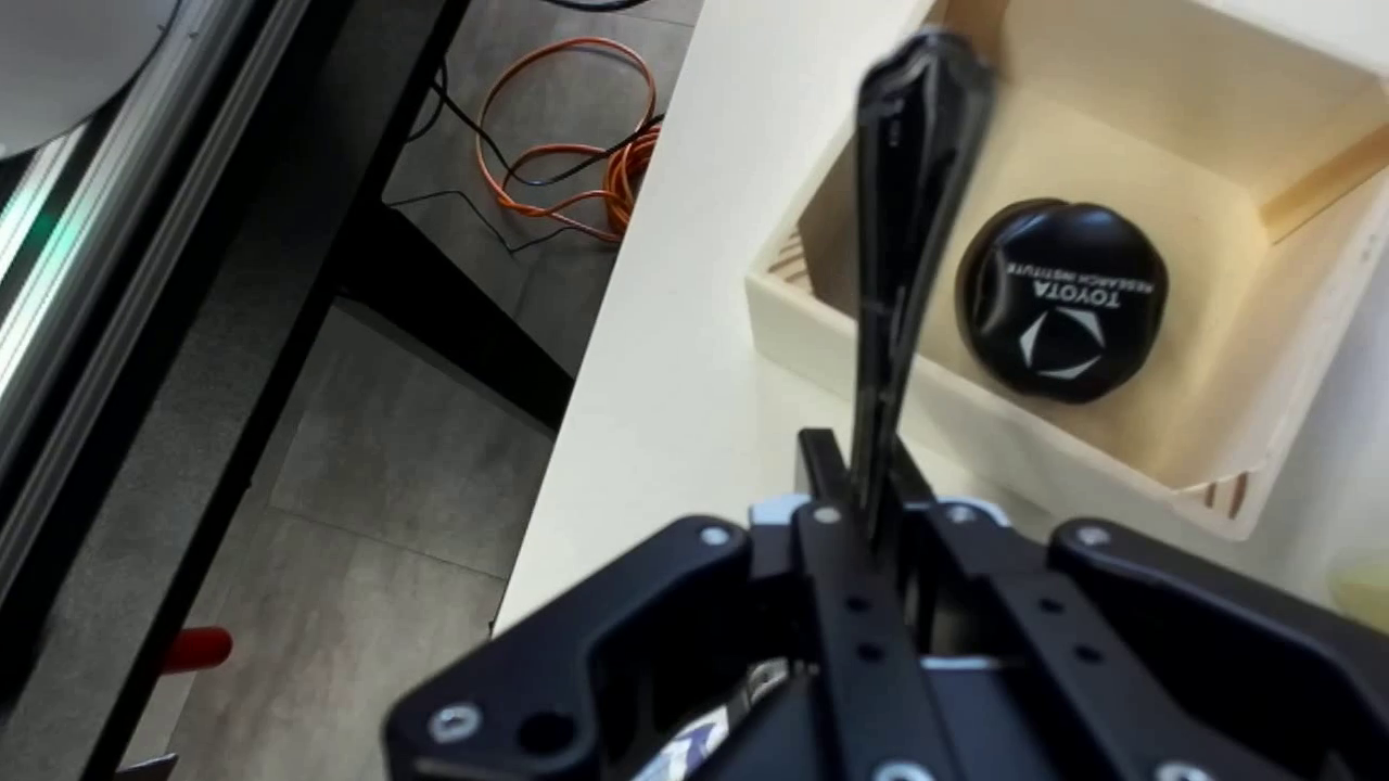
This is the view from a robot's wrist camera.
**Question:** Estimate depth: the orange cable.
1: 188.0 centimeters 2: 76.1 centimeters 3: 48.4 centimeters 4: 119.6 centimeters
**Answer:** 4

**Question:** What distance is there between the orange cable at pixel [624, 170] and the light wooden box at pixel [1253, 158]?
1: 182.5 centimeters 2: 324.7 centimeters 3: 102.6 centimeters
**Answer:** 3

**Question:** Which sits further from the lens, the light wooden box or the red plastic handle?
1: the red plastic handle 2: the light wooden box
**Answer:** 1

